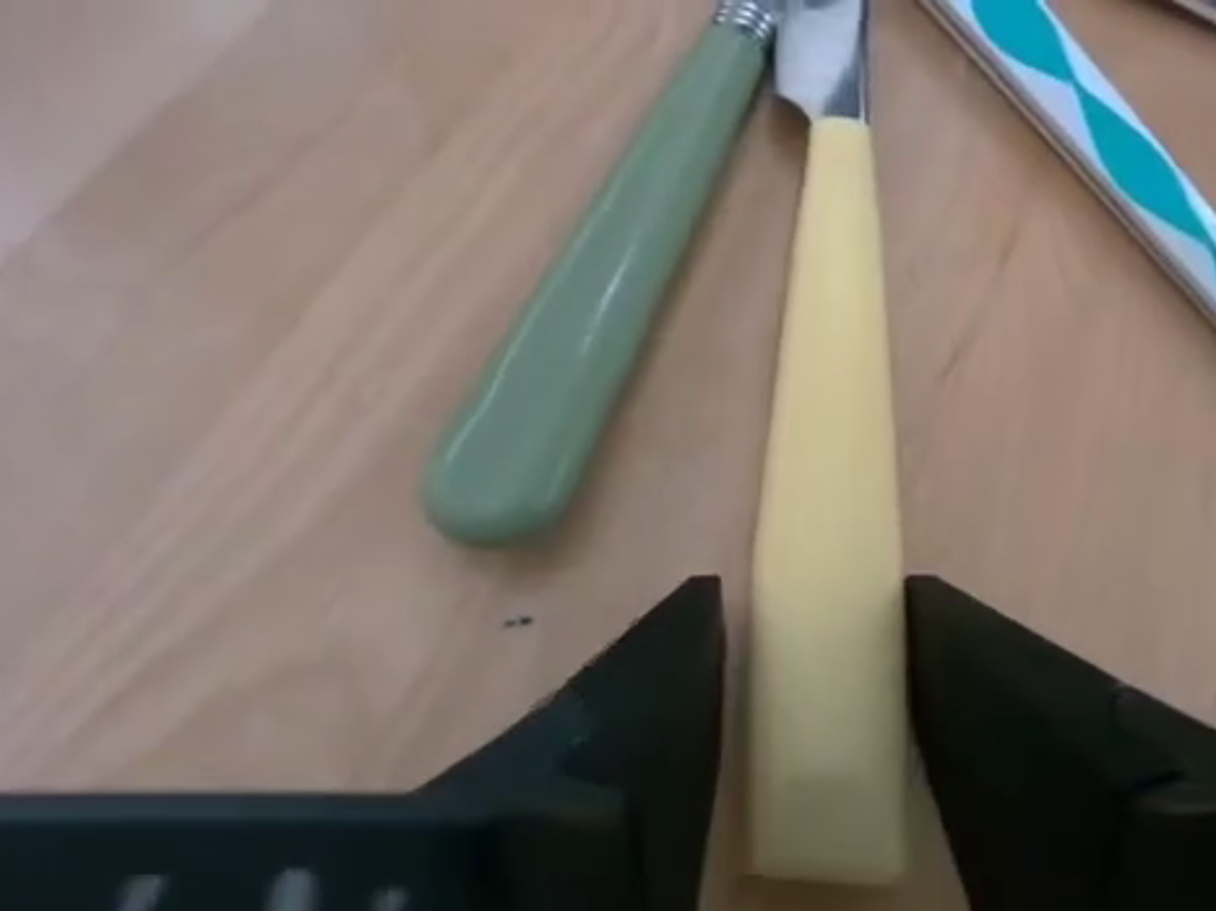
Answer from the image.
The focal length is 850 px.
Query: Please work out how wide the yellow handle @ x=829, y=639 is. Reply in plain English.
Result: Around 1.7 centimeters across.
